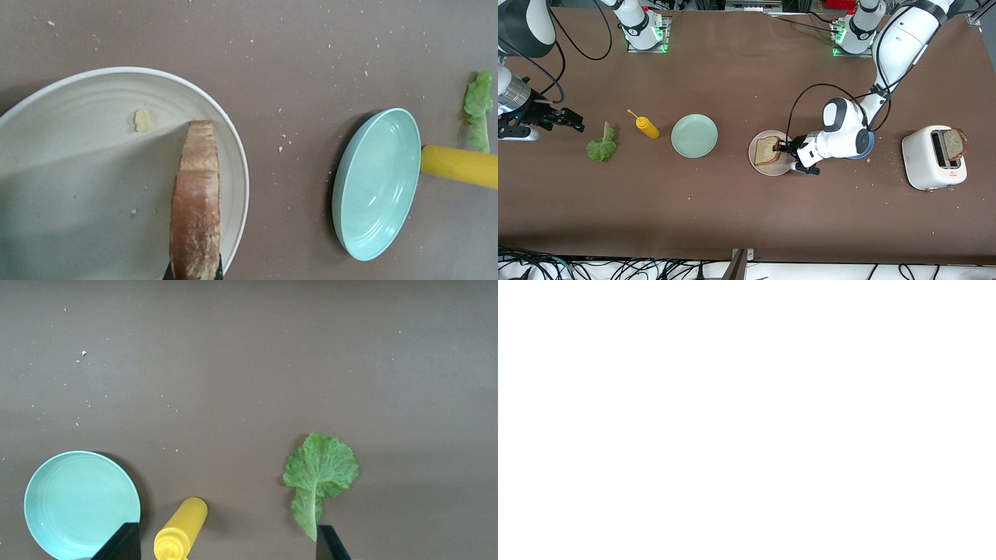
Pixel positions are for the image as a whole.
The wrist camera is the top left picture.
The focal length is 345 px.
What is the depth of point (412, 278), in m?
0.63
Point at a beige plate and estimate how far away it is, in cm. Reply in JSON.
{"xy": [46, 192], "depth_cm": 19.7}
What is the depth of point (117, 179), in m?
0.22
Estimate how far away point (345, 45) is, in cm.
37.2
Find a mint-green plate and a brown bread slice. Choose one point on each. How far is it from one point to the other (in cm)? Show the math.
Mint-green plate: pixel (374, 183), depth ≈ 45.4 cm
Brown bread slice: pixel (194, 208), depth ≈ 12.3 cm
Gap across the image ≈ 22.0 cm
Depth gap = 45.4 - 12.3 = 33.1 cm
Straight-line distance = sqrt(gap across the image^2 + depth gap^2) = sqrt(22.0^2 + 33.1^2) = 39.7 cm
